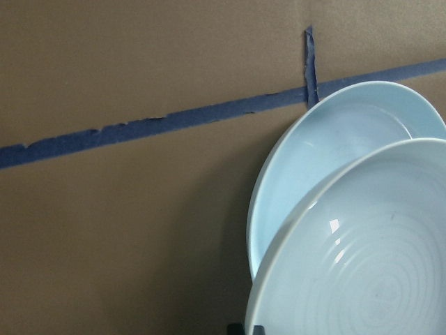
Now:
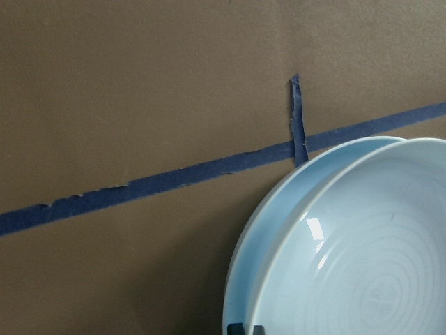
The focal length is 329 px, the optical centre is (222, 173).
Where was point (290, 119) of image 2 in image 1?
[304, 66]
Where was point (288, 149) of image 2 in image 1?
[302, 94]
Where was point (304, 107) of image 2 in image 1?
[317, 56]
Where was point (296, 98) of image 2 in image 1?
[310, 48]
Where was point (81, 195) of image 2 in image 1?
[126, 123]
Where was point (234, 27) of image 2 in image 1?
out of view
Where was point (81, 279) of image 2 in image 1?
[125, 201]
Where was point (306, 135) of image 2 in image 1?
[318, 82]
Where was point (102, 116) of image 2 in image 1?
[145, 52]
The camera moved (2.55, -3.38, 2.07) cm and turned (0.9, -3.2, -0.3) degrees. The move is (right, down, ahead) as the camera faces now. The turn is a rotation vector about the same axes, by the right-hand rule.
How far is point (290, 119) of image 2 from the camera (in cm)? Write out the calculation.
Match in image 1: (304, 66)
Lens distortion: small
With the camera's turn undone = (304, 66) rotated by (-0.9, 3.2, 0.3) degrees = (324, 71)
Shift in y = 71 − 119 = -48 px
Pixels from centre = 71 − 173 = -102 px
Depth = (focal length × move down − pixels from centre × move ahead) / shift = (329 × (-3.38) − (-102) × 2.07) / (-48) = (-1112.02 − (-211.14)) / (-48) = -900.88 / (-48) = 18.8 cm
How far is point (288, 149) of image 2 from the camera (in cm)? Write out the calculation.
Match in image 1: (302, 94)
Lens distortion: small
With the camera's turn undone = (302, 94) rotated by (-0.9, 3.2, 0.3) degrees = (322, 99)
Shift in y = 99 − 149 = -50 px
Pixels from centre = 99 − 173 = -74 px
Depth = (focal length × move down − pixels from centre × move ahead) / shift = (329 × (-3.38) − (-74) × 2.07) / (-50) = (-1112.02 − (-153.18)) / (-50) = -958.84 / (-50) = 19.2 cm
